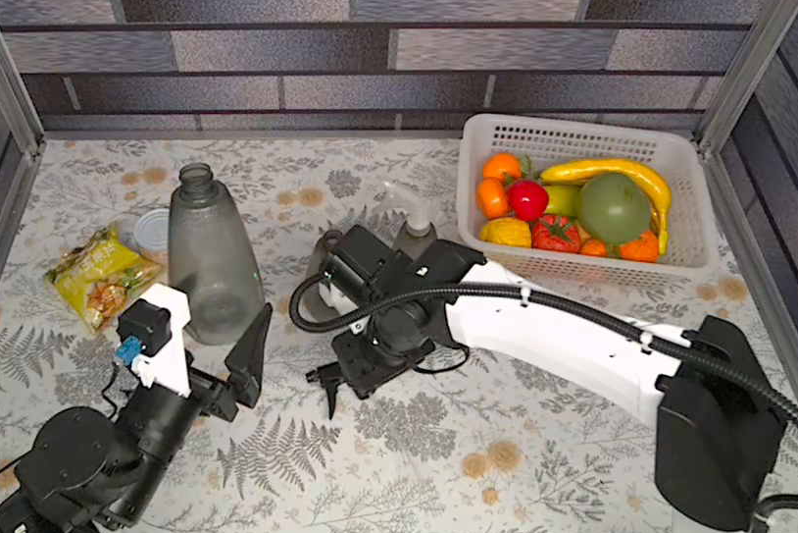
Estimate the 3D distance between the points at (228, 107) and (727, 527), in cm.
95.2
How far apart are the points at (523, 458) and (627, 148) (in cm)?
51.3
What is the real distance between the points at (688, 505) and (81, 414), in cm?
44.8
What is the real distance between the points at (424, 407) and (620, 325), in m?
0.457
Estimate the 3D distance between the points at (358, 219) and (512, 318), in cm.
57.6
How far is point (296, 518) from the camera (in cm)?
84.2
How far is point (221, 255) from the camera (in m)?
1.070
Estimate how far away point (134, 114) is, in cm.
124.5
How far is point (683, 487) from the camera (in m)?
0.498
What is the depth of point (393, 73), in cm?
117.8
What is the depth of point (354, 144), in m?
1.229
